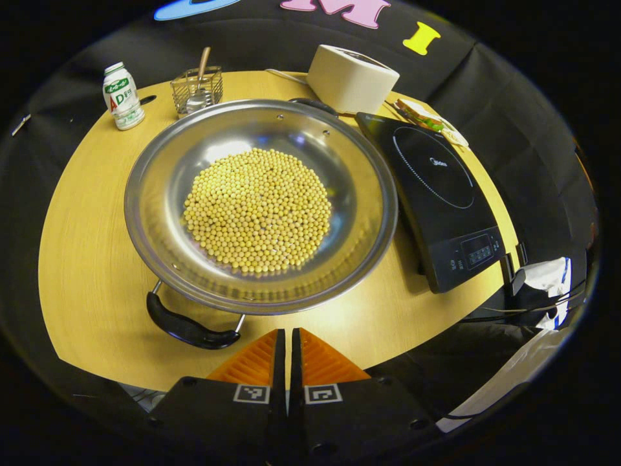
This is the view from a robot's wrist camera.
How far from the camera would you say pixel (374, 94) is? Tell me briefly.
Roughly 12.7 inches from the viewpoint.

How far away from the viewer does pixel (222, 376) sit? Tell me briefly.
About 2.8 inches from the camera.

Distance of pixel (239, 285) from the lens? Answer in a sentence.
It's roughly 7.2 inches from the lens.

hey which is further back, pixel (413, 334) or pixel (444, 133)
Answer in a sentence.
Pixel (444, 133) is deeper.

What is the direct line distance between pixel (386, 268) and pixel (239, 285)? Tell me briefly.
Close to 7.3 inches.

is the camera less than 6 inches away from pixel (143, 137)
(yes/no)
No.

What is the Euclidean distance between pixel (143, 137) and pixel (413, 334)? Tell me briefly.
approx 22.1 inches

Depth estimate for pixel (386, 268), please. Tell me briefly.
Roughly 10.3 inches.

